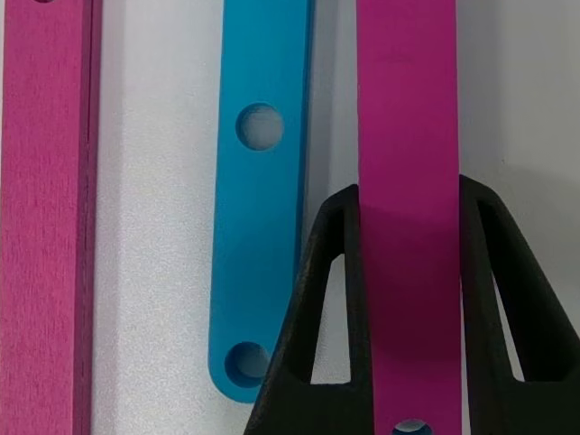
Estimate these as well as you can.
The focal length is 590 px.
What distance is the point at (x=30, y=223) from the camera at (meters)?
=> 0.135 m from the camera.
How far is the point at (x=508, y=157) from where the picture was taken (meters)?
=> Looks like 0.124 m.
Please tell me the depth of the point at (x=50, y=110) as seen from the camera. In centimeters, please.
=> It's about 13.4 cm away.
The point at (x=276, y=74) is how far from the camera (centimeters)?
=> 12.6 cm, roughly.
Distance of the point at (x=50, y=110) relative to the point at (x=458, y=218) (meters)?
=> Around 0.090 m.
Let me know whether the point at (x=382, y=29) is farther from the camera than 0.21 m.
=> no
